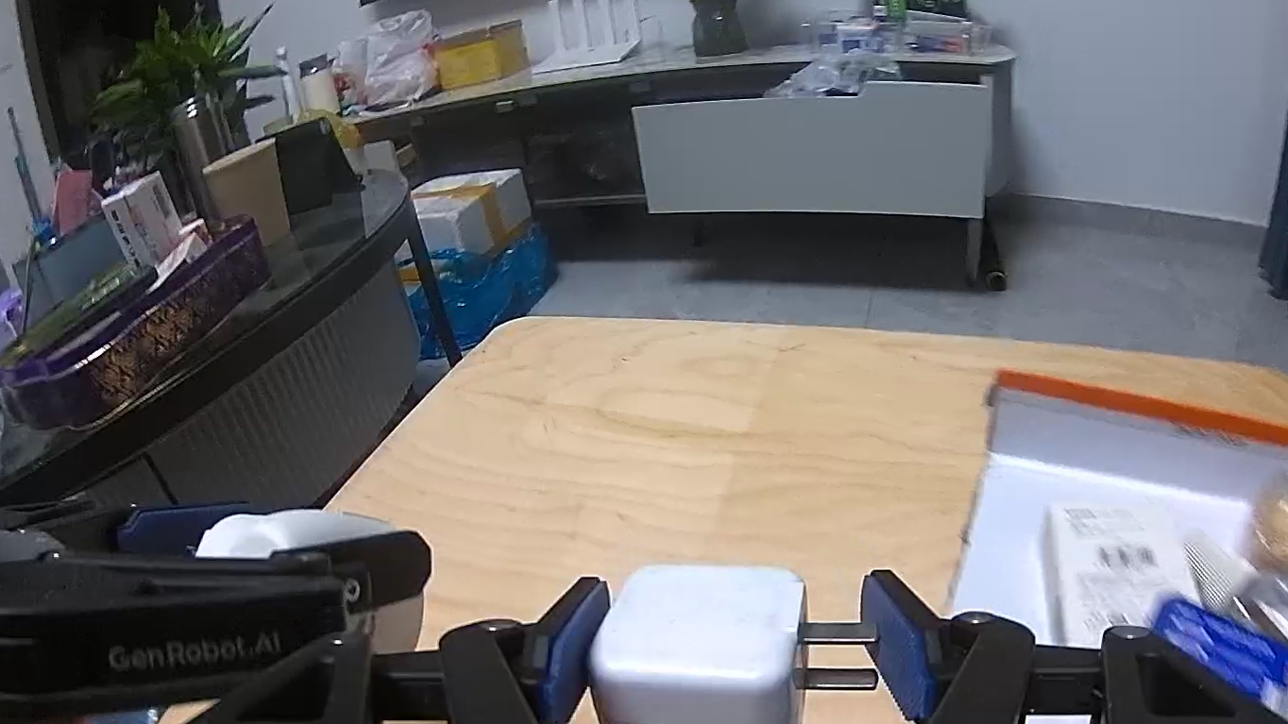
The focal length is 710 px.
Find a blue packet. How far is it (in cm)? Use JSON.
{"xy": [1266, 677], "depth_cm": 15.4}
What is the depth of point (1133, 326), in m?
1.146
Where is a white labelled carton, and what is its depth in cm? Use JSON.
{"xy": [1115, 564], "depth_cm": 23.6}
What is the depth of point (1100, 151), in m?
1.380
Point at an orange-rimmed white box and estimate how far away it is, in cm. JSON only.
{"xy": [1200, 441], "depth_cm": 27.4}
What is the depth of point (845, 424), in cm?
37.0
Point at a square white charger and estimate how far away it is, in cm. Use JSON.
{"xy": [697, 663], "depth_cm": 10.7}
